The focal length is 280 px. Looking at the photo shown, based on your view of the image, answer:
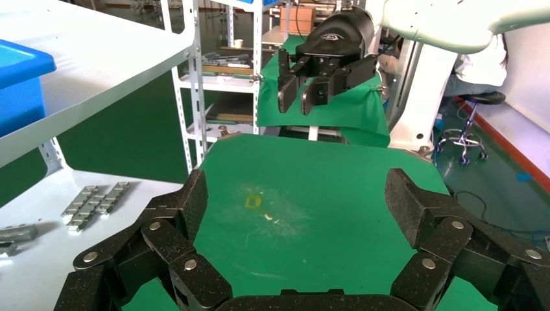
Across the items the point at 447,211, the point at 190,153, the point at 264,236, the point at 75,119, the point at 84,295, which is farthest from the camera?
the point at 190,153

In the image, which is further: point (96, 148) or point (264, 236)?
point (96, 148)

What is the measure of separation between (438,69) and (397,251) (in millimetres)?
1358

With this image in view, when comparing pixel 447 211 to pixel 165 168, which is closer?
pixel 447 211

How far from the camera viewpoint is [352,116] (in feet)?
4.141

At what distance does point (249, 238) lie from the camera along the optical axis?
0.497m

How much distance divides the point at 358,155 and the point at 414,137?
3.801ft

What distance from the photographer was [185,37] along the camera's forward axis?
0.625 meters

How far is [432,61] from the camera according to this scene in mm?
1482

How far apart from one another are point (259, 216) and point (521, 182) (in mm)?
2486

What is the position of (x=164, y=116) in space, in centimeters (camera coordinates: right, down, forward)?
(-104.3, -39.4, 263.3)

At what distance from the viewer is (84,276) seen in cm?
8.5

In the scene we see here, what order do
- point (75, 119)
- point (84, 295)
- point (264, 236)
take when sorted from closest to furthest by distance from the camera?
point (84, 295) < point (75, 119) < point (264, 236)

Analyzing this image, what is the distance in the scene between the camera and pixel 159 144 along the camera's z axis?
2.252m

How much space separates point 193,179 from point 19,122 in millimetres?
262

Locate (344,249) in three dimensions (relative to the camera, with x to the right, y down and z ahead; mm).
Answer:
(120, 158, 490)

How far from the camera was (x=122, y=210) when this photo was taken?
68.0 cm

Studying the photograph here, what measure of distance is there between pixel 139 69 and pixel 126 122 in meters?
2.330

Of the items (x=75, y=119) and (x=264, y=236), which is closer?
(x=75, y=119)

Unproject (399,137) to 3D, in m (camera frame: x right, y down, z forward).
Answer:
(0.767, -0.136, 1.741)

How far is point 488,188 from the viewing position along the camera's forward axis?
2054 mm

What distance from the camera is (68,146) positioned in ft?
7.091

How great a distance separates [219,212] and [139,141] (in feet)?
6.533
